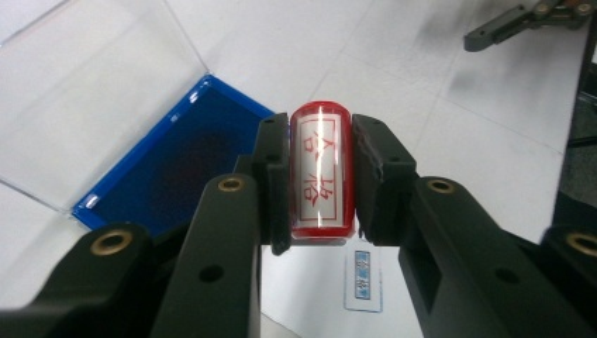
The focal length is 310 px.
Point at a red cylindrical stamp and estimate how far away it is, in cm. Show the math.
Pixel: (321, 199)
Edge pixels: (322, 102), (322, 237)
Apparent span = 237 - 102 = 135 px
Actual span ~ 4.7 cm
Depth = focal length * actual span / apparent span = 310 * 4.7 / 135 = 10.8 cm
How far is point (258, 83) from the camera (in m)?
0.252
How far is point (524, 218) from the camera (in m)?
0.221
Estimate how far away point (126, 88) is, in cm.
24.2
